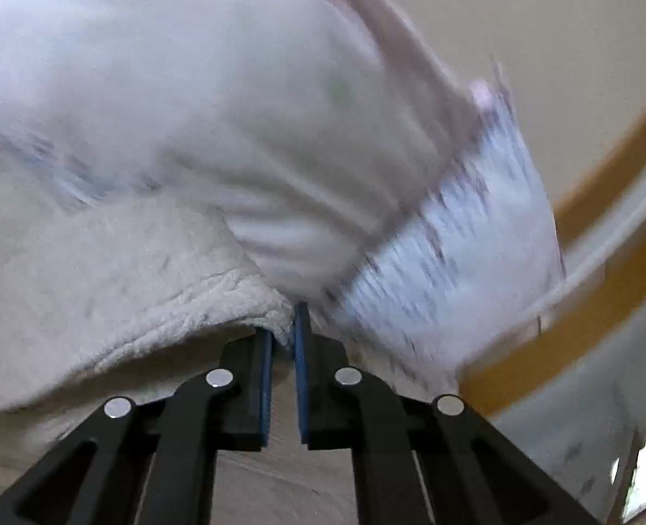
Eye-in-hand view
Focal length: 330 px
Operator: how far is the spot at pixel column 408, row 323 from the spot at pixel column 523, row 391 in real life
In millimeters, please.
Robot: 1664 mm
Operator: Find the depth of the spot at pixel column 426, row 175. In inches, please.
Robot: 13.9 in
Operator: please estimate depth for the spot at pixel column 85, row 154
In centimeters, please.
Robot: 18.3 cm
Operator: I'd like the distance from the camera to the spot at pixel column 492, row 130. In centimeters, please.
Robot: 38.1 cm
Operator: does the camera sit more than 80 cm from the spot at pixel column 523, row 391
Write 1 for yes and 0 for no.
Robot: 1
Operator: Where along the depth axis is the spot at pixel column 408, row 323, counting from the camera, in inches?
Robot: 18.2 in
